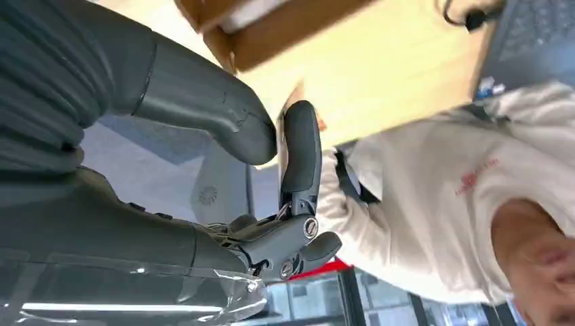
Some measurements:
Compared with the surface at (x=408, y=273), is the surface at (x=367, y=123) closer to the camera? Yes.
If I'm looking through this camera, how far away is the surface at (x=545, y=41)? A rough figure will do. About 39 cm.
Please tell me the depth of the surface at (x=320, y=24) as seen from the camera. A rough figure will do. About 18 cm.
